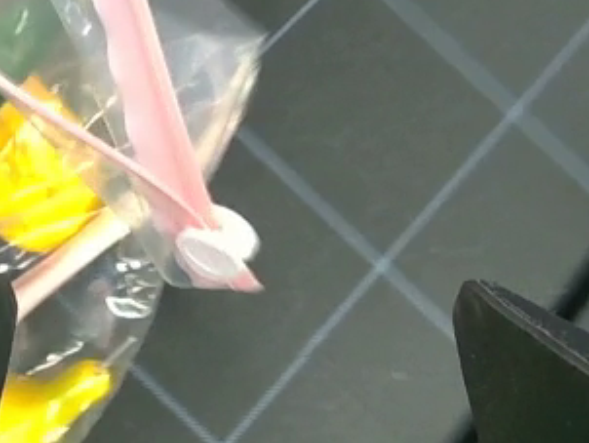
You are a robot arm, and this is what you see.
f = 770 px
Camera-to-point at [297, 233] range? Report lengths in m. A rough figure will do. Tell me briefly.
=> Roughly 0.35 meters from the viewpoint.
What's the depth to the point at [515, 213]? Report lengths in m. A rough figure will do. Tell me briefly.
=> Around 0.37 meters.
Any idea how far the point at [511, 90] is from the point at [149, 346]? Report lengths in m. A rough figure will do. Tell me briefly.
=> Around 0.21 meters, point to point.
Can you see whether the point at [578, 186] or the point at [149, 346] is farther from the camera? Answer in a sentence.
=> The point at [578, 186] is deeper.
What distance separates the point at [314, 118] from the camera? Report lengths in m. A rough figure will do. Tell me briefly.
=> Estimated at 0.36 meters.
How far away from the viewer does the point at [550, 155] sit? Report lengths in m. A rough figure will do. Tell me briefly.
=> About 0.38 meters.
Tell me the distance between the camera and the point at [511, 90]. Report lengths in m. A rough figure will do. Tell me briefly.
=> Approximately 0.38 meters.
